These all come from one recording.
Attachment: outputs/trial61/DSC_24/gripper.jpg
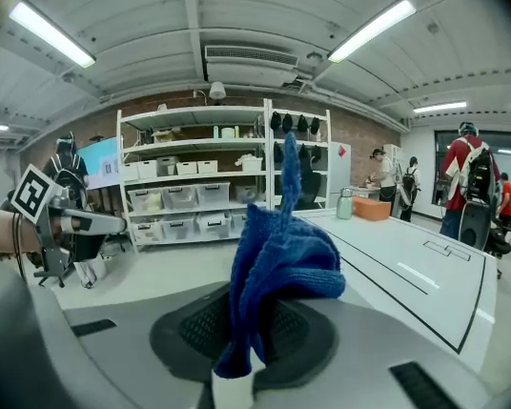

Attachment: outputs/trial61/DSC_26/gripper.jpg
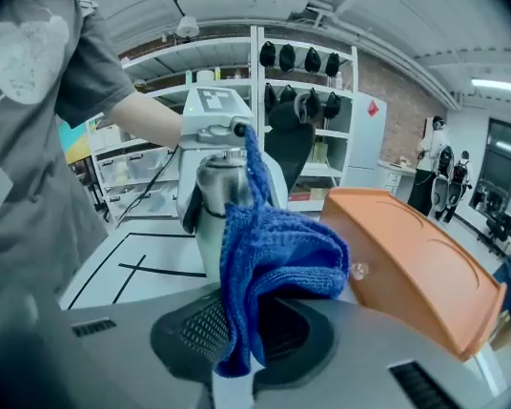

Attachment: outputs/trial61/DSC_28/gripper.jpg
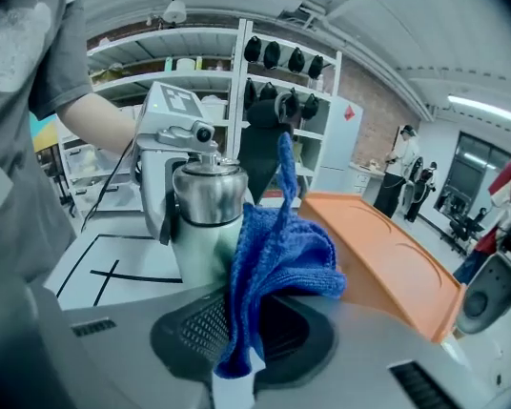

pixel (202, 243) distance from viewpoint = 9 cm
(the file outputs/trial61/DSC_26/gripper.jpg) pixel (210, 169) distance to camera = 9 cm
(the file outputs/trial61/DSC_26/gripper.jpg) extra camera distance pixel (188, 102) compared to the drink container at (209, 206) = 4 cm
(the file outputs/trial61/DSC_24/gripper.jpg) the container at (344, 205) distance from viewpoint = 60 cm
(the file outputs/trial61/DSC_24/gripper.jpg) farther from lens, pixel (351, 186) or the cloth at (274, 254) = pixel (351, 186)
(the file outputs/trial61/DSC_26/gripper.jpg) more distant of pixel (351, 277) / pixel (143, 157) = pixel (143, 157)
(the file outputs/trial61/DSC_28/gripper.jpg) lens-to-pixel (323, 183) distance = 179 cm
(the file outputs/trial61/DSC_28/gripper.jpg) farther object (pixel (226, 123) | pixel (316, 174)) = pixel (316, 174)
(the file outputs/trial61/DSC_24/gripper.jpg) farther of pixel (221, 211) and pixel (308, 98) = pixel (308, 98)
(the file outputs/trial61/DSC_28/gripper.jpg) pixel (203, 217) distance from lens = 8 cm
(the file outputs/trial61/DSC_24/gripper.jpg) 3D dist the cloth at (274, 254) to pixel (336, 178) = 257 cm
